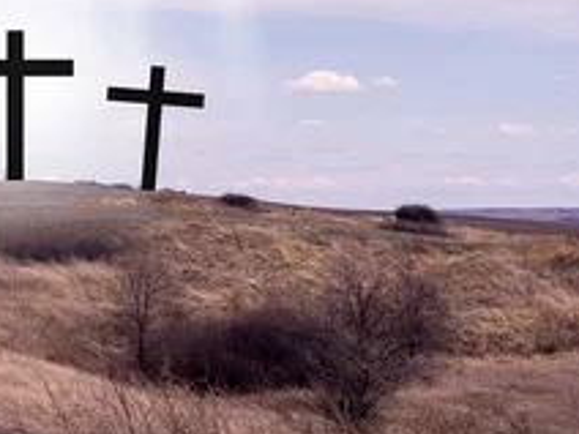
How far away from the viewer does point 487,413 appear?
69.5 ft

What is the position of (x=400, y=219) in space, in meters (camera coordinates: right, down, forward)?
(3.28, 0.07, 45.18)

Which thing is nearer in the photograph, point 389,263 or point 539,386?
point 539,386

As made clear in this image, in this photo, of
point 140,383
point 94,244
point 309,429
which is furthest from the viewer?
point 94,244

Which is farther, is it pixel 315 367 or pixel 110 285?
pixel 110 285

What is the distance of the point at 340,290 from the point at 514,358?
20.5 ft

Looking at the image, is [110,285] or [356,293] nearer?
[356,293]

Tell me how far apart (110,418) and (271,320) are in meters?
11.8

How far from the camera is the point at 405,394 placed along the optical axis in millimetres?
22713

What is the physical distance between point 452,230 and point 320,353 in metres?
20.9

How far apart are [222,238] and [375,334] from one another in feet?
31.4

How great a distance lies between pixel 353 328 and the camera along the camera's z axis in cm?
2254

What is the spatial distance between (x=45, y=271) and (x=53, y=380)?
10387 mm

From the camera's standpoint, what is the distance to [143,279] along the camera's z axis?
988 inches

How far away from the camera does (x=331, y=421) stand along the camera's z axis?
17.6 meters

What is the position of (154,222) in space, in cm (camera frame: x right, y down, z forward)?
(-294, 13, 3202)

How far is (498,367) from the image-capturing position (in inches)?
1075

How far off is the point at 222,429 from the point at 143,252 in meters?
16.7

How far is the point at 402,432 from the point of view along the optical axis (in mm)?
15891

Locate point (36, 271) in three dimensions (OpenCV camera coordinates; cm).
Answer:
(-471, 104, 2719)

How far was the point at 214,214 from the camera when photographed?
33948 mm

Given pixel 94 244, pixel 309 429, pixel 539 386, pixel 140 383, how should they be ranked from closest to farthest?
pixel 309 429 → pixel 140 383 → pixel 539 386 → pixel 94 244

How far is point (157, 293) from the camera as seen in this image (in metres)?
26.4
